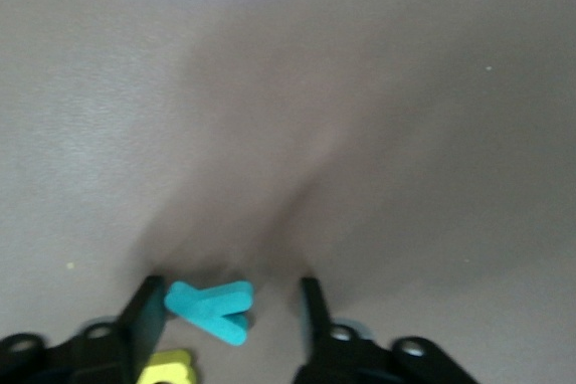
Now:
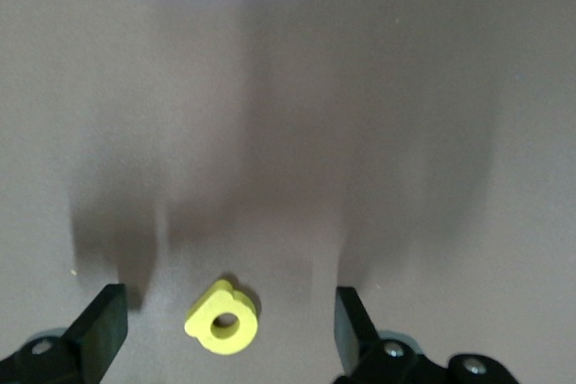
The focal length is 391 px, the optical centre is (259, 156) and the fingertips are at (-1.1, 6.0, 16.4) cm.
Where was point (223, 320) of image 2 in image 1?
out of view
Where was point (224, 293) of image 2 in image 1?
[179, 366]
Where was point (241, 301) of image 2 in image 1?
[188, 377]
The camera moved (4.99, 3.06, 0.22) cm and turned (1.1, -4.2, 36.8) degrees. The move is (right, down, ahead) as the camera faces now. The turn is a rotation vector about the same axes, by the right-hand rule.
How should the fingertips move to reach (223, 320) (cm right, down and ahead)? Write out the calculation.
Match in image 1: out of view, so can't triangulate
Depth by eye ≈ 15.7 cm
Right of the camera = (x - centre x) * depth / focal length = (223 - 259) * 15.7 / 391 = -1.4 cm
Down from the camera = (y - centre y) * depth / focal length = (320 - 156) * 15.7 / 391 = 6.6 cm
Offset = (right, down, depth) - fingertips = (-1.4, 6.6, 15.7) - (-1.1, 6.0, 16.4) = (-0.3, 0.6, -0.7) cm
Between the fingers? yes
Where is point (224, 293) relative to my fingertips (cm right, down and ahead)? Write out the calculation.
Match in image 1: (179, 366)
Lens distortion: small
Corrected for the turn = (179, 366) rotated by (-1.1, 4.2, -36.8) degrees = (351, 373)
Disparity in x = 351 - 224 = 127 px
Pixels from centre = 351 - 259 = 92 px
Depth = (focal length * move right - pixels from centre * move ahead) / disparity = (391 * 4.99 - 92 * 0.22) / 127 = (1951.09 - 20.24) / 127 = 1930.85 / 127 = 15.2 cm
Right of the camera = (x - centre x) * depth / focal length = (224 - 259) * 15.2 / 391 = -1.4 cm
Down from the camera = (y - centre y) * depth / focal length = (293 - 156) * 15.2 / 391 = 5.3 cm
Offset = (right, down, depth) - fingertips = (-1.4, 5.3, 15.2) - (-1.1, 6.0, 16.4) = (-0.3, -0.7, -1.2) cm
Between the fingers? yes
